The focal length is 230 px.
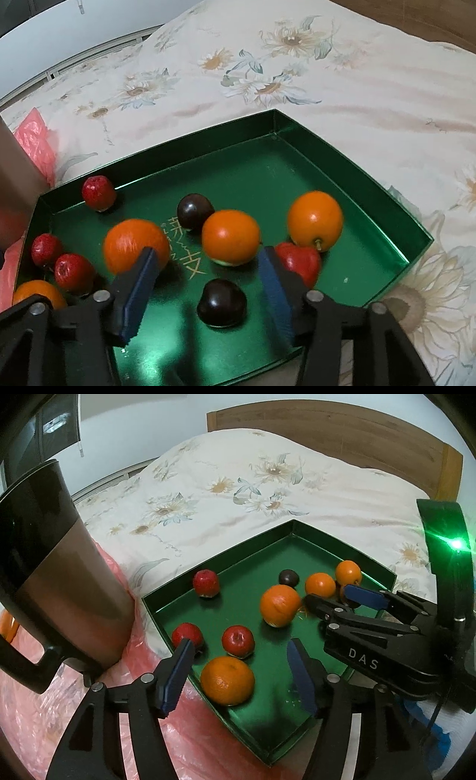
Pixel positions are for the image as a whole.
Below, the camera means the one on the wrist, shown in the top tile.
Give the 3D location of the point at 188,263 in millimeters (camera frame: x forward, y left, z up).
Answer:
(157, 34, -51)

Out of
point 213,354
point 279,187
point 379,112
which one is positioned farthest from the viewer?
point 379,112

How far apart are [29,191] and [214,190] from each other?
23.1cm

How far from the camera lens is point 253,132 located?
0.862 ft

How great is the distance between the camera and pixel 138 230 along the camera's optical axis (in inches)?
5.11

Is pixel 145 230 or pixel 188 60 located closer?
pixel 145 230

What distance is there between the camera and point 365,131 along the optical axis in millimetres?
246

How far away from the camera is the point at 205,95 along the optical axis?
0.356 metres

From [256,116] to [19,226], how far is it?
0.314 m

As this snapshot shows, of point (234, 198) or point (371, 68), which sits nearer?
point (234, 198)

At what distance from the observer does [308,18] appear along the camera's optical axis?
0.437 m

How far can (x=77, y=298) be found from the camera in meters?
0.132

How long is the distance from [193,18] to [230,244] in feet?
2.707

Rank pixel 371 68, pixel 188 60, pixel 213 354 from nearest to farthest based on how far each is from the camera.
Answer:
pixel 213 354 < pixel 371 68 < pixel 188 60

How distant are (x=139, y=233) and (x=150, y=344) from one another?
0.240ft

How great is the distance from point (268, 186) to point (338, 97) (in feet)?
0.689

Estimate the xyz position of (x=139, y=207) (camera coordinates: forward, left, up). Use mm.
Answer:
(201, 92, -14)

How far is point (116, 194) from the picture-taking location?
204 mm

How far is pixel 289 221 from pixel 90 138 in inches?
12.92

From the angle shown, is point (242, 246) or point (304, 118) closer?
point (242, 246)

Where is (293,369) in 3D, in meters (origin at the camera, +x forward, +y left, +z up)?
(0.098, -0.035, -0.098)

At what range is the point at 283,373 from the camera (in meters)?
0.098

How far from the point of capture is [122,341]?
5.8cm
